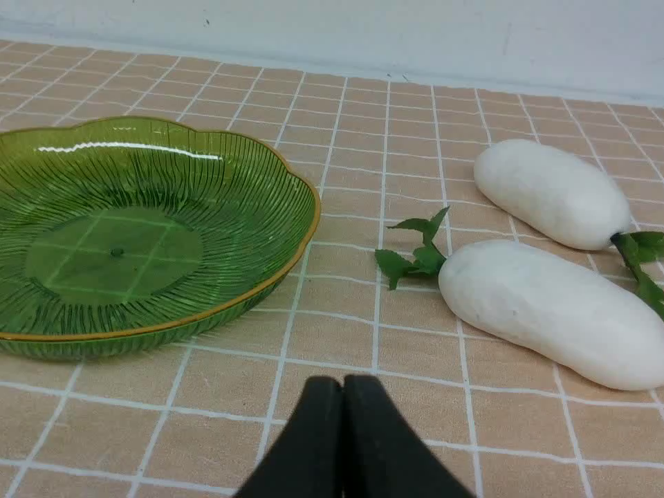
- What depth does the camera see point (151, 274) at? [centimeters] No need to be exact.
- Estimated at 38 cm.
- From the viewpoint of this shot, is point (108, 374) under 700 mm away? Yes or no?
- yes
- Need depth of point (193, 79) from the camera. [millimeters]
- Close to 669 mm.
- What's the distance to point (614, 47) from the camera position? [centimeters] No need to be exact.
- 70 cm, roughly.
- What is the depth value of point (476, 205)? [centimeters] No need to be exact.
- Roughly 49 cm.
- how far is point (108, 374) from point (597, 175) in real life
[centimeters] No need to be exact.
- Just about 34 cm.
